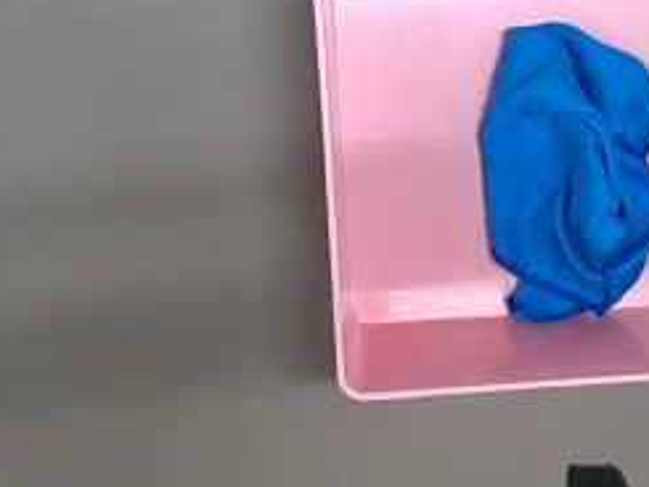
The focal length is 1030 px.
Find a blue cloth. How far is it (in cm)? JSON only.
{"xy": [578, 170], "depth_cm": 59.5}
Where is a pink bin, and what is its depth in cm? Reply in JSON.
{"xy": [615, 374], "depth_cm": 54.6}
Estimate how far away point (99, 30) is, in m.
0.617
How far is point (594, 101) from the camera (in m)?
0.611
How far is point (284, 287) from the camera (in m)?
0.636
